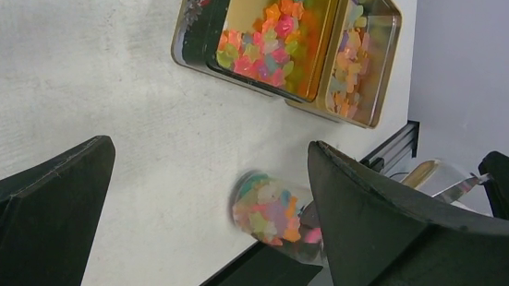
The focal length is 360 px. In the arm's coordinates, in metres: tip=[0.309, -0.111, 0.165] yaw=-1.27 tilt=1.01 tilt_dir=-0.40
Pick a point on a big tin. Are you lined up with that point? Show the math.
Big tin: at (266, 2)
Going straight down, the gripper lands at: (61, 102)
Gap right in the picture ~ 0.222 m
Gap up in the picture ~ 0.085 m
Picture right, in the arm's axes = (cos(yaw), sin(yaw)) = (cos(-1.27), sin(-1.27)) = (0.296, -0.955)
Picture up, in the arm's axes = (-sin(yaw), cos(yaw)) = (0.955, 0.296)
Move = gap right * picture right + gap up * picture up = 0.222 * (0.296, -0.955) + 0.085 * (0.955, 0.296) = (0.147, -0.187) m
New position = tip + move = (0.309, -0.111) + (0.147, -0.187) = (0.456, -0.298) m
Distance to move = sqrt(0.147**2 + (-0.187)**2) = 0.238 m
Lined up (within 0.02 m)? 0.238 >= 0.02, so no
